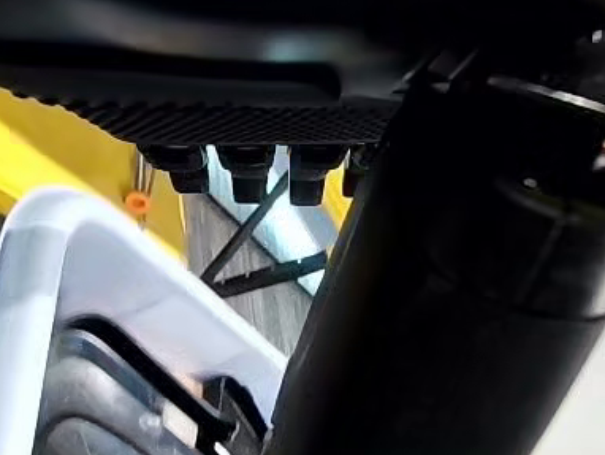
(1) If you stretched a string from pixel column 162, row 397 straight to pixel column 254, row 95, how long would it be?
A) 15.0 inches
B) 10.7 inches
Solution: A)
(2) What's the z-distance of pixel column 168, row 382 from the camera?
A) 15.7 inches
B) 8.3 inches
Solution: A)
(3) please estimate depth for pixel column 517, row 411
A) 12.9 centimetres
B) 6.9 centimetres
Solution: B)
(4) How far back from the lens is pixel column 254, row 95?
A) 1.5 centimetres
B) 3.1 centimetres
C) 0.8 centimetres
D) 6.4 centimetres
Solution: D)
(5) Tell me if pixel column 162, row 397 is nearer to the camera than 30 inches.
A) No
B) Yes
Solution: B)
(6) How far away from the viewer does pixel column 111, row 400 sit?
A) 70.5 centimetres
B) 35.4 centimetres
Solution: B)
